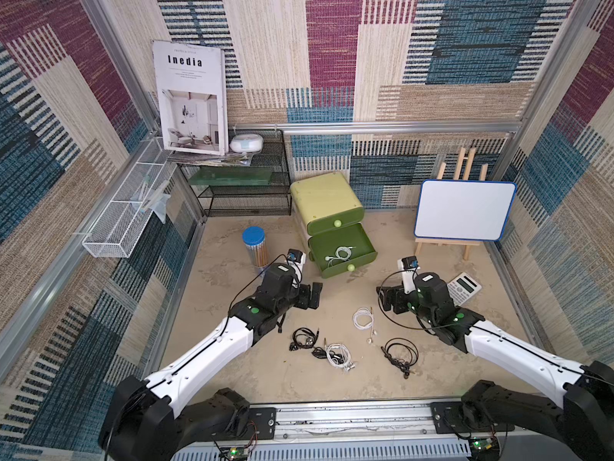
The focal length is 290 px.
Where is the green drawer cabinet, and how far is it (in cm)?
(329, 213), 92.4 cm
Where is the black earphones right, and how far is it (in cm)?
(403, 352), 86.7 cm
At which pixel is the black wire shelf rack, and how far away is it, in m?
(261, 188), 1.165 m
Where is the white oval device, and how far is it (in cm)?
(246, 143), 88.3 cm
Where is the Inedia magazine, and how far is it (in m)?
(193, 78), 0.772 m
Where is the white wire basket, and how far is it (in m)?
(115, 230), 0.719 m
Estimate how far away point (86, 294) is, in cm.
68.4
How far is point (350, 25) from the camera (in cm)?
75.0
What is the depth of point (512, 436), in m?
0.718
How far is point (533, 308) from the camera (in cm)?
95.8
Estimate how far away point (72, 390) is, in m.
0.643
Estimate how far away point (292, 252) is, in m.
0.720
